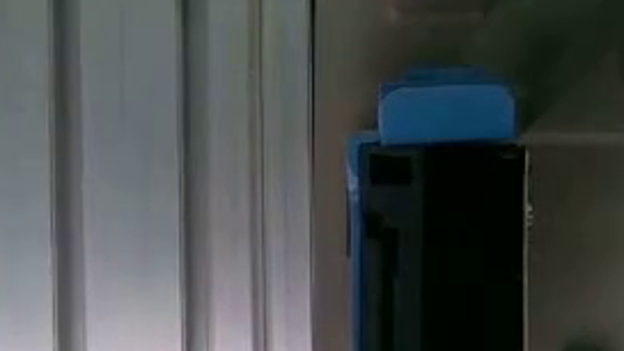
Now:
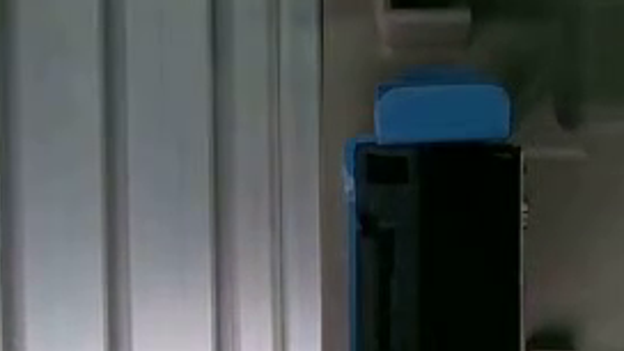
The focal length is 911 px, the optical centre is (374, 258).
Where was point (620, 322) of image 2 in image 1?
out of view
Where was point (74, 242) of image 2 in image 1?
[20, 242]
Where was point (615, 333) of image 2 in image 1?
out of view
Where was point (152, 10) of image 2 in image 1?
out of view
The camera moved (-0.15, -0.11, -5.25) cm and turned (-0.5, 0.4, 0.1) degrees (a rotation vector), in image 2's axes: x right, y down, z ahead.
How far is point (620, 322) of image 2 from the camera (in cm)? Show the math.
Same point in image 1: out of view, so can't triangulate
Depth by eye ~ 31.9 cm
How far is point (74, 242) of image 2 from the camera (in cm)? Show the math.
Same point in image 1: (20, 242)
Lens distortion: small
Without the rotation = (20, 242) rotated by (0.5, -0.4, -0.1) degrees = (13, 235)
Shift in x = 13 - 74 = -61 px
Pixels from centre = 13 - 374 = -361 px
Depth = (focal length * move right - pixels from centre * move ahead) / shift = (911 * (-0.15) - (-361) * (-5.25)) / (-61) = (-136.65 - 1895.25) / (-61) = -2031.9 / (-61) = 33.3 cm
